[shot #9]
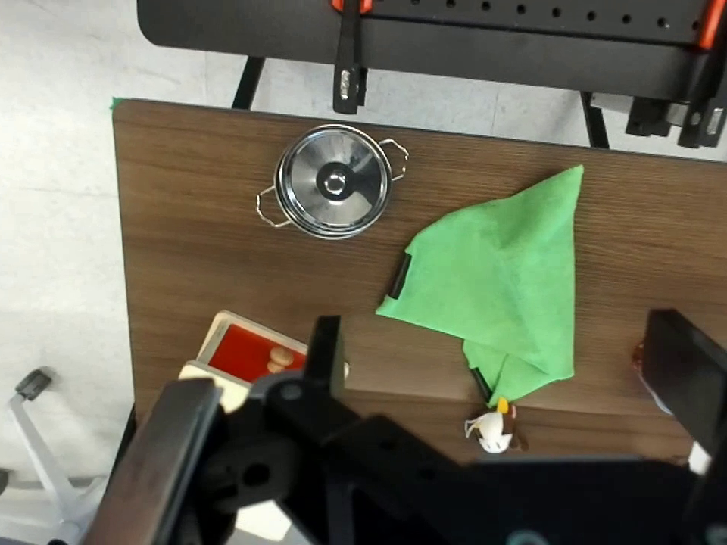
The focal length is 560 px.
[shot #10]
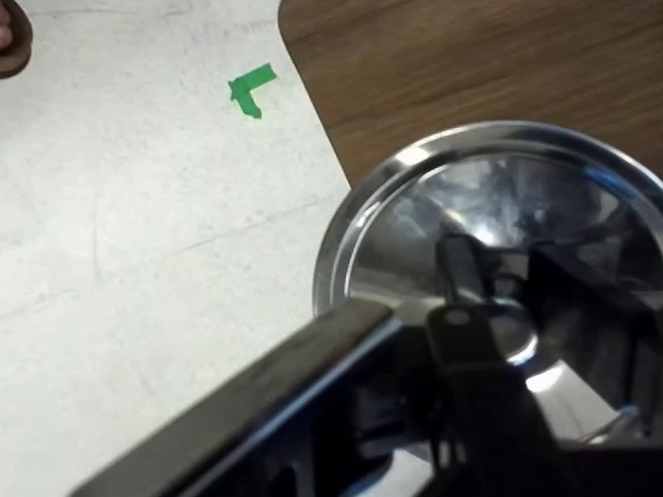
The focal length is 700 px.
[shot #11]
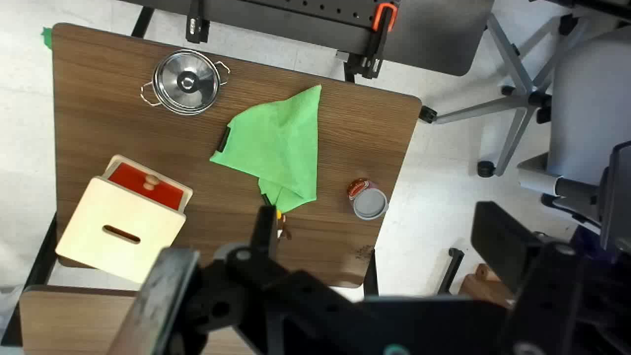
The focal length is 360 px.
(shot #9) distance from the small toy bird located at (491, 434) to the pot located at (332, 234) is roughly two hundred sixty-eight millimetres
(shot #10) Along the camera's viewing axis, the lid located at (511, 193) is one hundred seventy-four millimetres out.
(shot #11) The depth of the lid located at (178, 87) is five hundred sixty millimetres.
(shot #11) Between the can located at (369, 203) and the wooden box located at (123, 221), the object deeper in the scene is the can.
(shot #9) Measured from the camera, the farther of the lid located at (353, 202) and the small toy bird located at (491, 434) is the small toy bird.
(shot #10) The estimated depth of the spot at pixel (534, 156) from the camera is one hundred sixty-nine millimetres.
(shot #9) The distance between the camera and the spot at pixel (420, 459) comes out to eighty-seven millimetres.
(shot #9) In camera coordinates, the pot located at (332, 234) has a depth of five hundred one millimetres.
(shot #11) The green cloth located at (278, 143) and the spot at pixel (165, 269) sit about five hundred twenty-eight millimetres from each other.
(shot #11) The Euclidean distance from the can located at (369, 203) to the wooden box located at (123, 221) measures four hundred twenty-one millimetres.
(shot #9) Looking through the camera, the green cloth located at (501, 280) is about five hundred two millimetres away.
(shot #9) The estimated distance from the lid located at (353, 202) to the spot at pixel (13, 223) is one thousand one hundred fifty-nine millimetres.
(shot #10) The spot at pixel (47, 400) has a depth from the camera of one thousand three hundred eighty-eight millimetres.
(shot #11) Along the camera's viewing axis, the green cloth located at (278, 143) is six hundred twenty-three millimetres out.
